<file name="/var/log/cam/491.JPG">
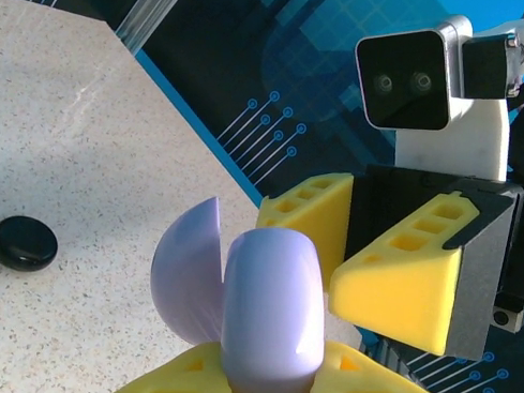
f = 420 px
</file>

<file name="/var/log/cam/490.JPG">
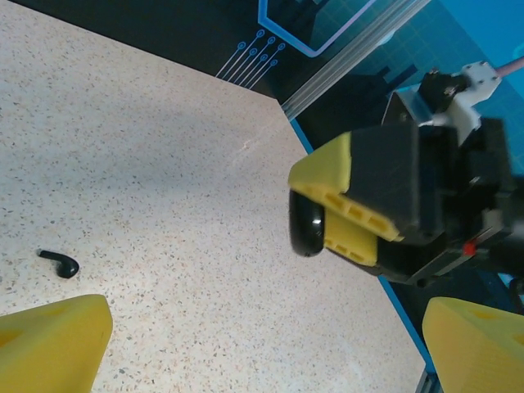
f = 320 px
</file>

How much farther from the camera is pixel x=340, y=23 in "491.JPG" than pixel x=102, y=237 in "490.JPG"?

14.3 in

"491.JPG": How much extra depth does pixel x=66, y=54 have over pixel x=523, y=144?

Around 14.5 in

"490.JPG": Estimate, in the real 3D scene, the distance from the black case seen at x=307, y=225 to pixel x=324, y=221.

Around 0.4 in

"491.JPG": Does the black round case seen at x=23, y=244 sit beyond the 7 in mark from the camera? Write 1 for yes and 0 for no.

1

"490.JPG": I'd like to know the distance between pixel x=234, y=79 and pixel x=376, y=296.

Around 21.7 in

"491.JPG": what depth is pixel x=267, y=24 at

Around 28.2 in

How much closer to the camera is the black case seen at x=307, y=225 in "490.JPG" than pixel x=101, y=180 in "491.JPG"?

11.7 in

